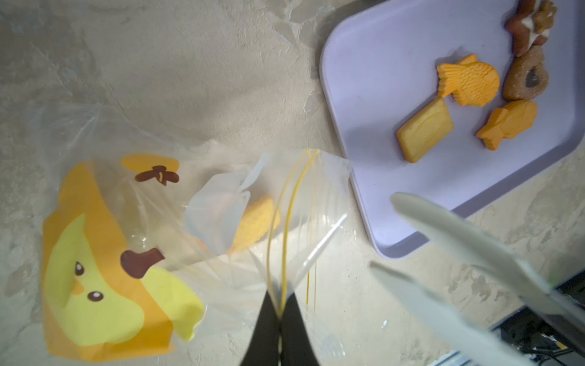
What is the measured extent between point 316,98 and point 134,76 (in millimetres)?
137

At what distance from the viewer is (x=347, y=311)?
0.231 metres

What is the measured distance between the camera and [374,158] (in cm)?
19.9

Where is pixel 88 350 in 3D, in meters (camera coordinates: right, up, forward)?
(-0.138, -0.114, 0.144)

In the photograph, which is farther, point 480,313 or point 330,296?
point 480,313

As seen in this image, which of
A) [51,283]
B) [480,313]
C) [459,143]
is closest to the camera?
[51,283]

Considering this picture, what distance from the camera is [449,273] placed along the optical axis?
0.256 metres

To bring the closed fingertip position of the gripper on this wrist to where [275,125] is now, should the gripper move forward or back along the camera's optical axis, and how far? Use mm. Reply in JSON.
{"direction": "forward", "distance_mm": 77}

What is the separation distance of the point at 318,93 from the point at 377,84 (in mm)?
58

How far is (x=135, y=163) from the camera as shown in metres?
0.152

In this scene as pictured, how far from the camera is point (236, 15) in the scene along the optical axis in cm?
15.1

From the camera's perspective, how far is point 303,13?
0.527 ft

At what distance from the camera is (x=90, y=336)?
0.467ft

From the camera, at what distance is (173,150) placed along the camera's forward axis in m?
0.156

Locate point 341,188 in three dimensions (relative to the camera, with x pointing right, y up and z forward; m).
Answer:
(0.055, -0.009, 0.197)

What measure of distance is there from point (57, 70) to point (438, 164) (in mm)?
329

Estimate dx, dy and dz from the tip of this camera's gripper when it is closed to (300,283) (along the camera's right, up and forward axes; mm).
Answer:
(16, -48, 110)

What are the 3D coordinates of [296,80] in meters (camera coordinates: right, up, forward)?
(0.010, 0.076, 0.169)

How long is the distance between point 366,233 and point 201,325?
18.2 centimetres

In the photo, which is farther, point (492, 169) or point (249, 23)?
point (492, 169)

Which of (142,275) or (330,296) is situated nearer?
(142,275)

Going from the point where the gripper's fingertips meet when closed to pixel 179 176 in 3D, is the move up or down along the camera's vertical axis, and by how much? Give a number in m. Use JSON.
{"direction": "up", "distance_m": 0.052}

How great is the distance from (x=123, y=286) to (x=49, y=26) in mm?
169

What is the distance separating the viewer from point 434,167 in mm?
217

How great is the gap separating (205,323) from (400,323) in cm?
23.1

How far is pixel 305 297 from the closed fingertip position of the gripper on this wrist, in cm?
13.8

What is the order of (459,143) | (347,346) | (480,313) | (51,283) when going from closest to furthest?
1. (51,283)
2. (459,143)
3. (347,346)
4. (480,313)
